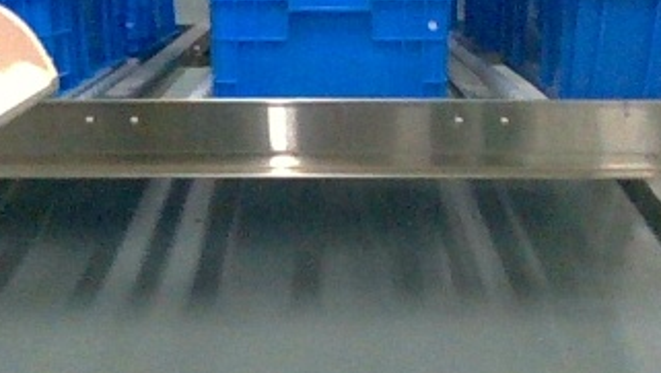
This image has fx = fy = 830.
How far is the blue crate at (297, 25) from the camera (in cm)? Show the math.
Physical size ≈ 30.4 cm
Opposite edges: (213, 25), (449, 25)
Apparent size = 449 - 213 = 236 px
Distance from the camera = focal length · physical size / apparent size = 830 · 30.4 / 236 = 106.9 cm
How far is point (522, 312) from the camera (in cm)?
128.0
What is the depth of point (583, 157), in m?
1.085
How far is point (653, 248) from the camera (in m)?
1.447
